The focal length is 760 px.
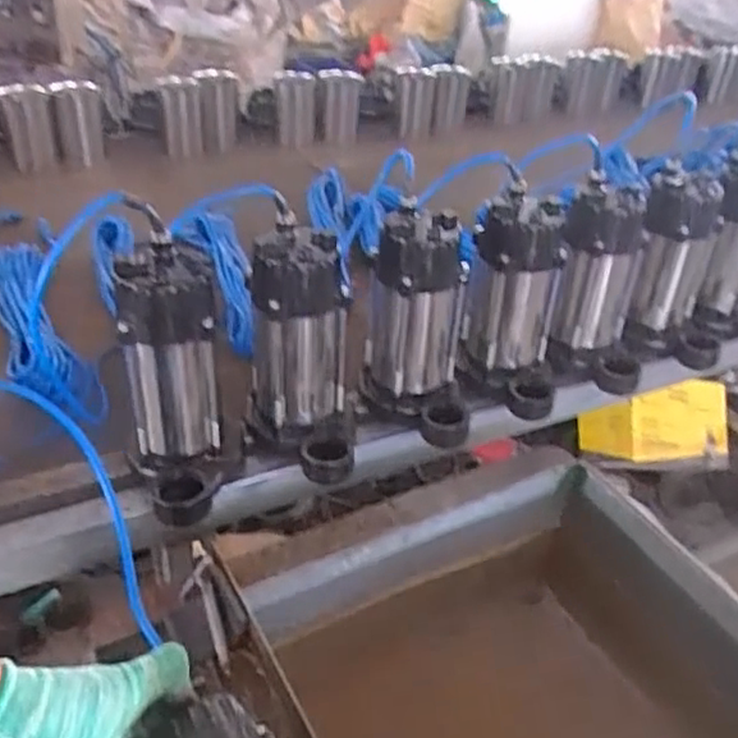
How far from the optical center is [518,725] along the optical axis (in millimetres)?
743

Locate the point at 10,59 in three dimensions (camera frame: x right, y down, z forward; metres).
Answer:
(-1.120, -0.969, 2.418)

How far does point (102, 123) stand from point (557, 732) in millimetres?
1325

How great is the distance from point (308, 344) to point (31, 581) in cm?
38.1

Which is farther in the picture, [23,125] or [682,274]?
[23,125]

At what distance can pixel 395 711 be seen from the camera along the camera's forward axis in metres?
0.742

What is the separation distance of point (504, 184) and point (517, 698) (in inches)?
22.37

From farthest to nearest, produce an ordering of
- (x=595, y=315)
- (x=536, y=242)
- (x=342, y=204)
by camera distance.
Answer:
(x=342, y=204)
(x=595, y=315)
(x=536, y=242)

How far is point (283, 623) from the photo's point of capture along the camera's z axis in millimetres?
762

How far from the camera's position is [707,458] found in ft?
5.994

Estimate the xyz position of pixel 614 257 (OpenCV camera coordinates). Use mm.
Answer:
(298, -135, 920)

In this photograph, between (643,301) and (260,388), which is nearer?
(260,388)

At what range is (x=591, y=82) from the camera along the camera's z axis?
188.2 cm

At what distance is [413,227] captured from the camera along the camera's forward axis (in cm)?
78.6

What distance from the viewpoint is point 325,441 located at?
0.817 metres

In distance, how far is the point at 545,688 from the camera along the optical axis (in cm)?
75.6

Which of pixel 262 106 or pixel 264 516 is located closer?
pixel 264 516

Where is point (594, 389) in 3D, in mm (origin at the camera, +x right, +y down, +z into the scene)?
(294, 27, 990)

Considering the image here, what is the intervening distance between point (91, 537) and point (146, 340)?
199 mm

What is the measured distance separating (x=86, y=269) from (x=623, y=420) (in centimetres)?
120.9

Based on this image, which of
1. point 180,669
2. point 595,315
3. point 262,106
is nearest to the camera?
point 180,669

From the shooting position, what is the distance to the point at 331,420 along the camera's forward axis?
0.840 m

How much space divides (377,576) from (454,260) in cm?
34.0
